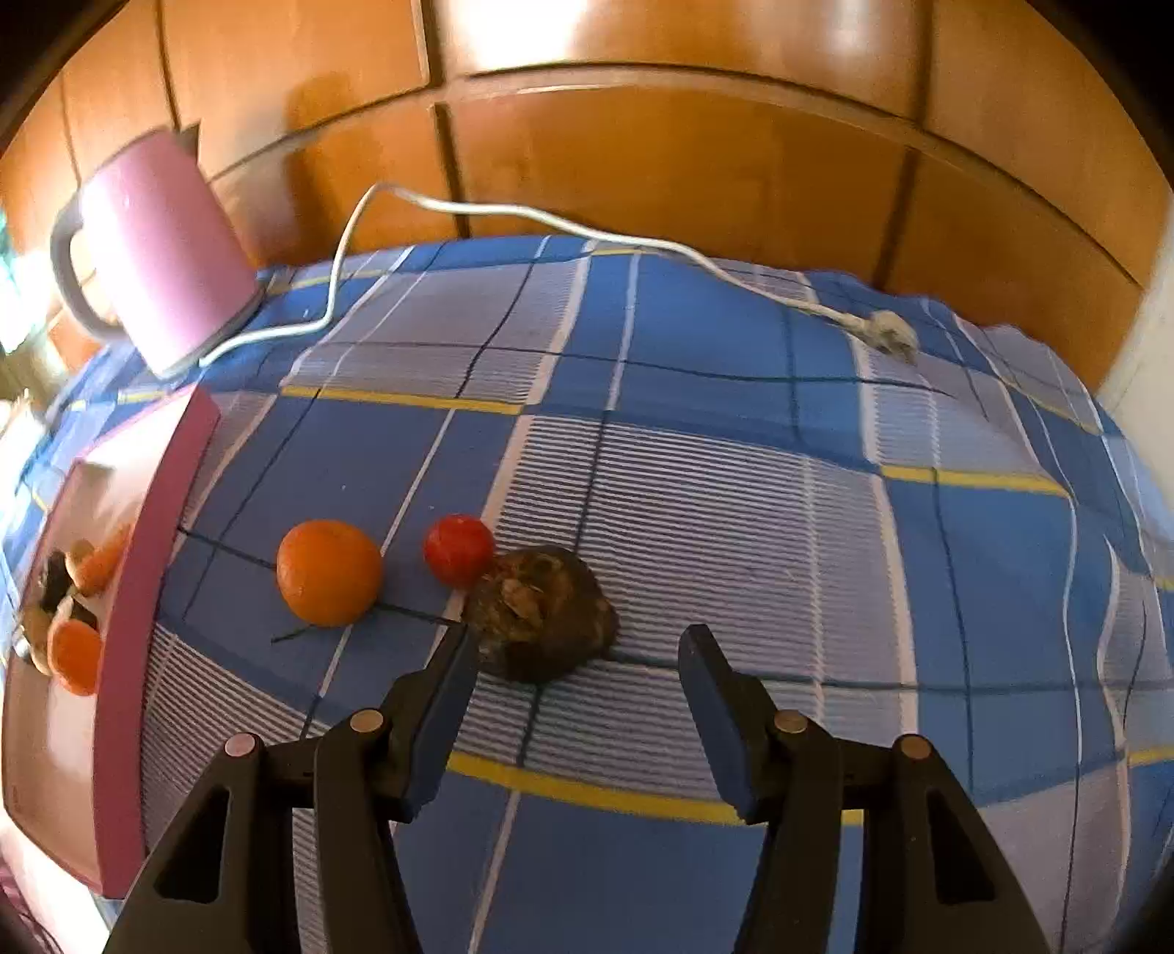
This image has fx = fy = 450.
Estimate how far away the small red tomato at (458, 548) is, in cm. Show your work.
Actual size ≈ 2.5 cm
Edge pixels: (432, 574), (484, 525)
Size in the image = sqrt((484 - 432)^2 + (574 - 525)^2) = 71 px
Distance from the camera = focal length * actual size / size in the image = 450 * 2.5 / 71 = 15.8 cm
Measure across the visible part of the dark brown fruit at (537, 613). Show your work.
Actual size ≈ 4.3 cm
Edge pixels: (508, 551), (566, 674)
Size in the image = sqrt((566 - 508)^2 + (674 - 551)^2) = 136 px
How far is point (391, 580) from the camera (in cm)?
16.1
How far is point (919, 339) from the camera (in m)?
0.25
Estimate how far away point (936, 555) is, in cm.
15.3
